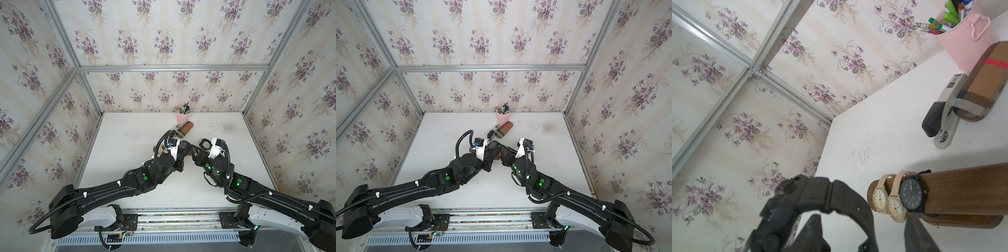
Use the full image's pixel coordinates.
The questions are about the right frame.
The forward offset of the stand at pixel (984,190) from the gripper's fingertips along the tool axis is 10.6 centimetres.
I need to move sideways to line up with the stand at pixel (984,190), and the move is 14.0 centimetres right.
